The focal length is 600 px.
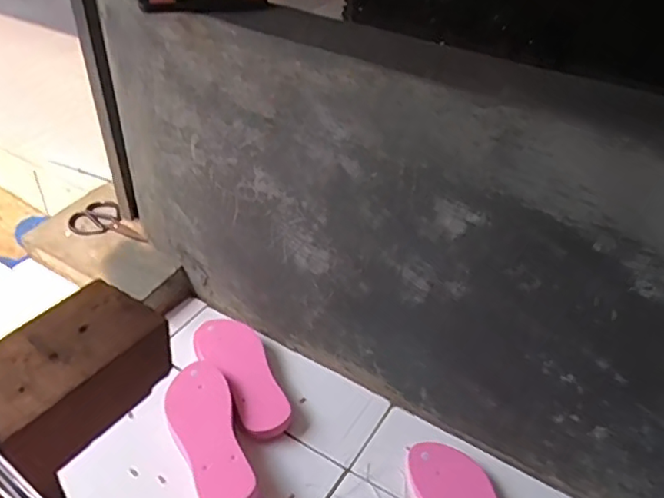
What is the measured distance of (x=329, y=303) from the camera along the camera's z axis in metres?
0.914

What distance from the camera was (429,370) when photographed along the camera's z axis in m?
0.854

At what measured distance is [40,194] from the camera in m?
1.497

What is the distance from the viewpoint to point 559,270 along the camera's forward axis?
662 mm

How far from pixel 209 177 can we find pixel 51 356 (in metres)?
0.671

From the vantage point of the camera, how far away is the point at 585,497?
0.802 meters

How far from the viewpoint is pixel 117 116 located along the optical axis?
38.79 inches

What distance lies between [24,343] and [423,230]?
1.741 feet

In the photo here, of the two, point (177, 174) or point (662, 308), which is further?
point (177, 174)

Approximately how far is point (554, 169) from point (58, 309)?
484mm

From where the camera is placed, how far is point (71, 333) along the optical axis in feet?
0.959

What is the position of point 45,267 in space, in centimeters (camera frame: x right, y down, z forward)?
(-55.9, 3.7, 117.3)

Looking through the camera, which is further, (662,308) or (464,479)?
(464,479)

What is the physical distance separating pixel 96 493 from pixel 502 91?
740 millimetres

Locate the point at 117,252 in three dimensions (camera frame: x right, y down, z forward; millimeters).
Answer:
(-402, 6, 1125)

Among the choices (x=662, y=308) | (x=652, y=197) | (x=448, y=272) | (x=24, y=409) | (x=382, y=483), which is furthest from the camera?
(x=382, y=483)

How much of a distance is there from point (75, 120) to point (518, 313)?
106.9cm

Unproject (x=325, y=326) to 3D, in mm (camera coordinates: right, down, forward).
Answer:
(-10, 121, 945)

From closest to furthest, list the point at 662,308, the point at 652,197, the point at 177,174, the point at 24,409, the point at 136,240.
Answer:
1. the point at 24,409
2. the point at 652,197
3. the point at 662,308
4. the point at 177,174
5. the point at 136,240

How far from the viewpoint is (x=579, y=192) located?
0.603 meters

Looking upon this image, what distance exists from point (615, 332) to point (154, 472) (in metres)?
0.636

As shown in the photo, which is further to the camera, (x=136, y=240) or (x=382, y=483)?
(x=136, y=240)

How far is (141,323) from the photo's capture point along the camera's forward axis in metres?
0.297
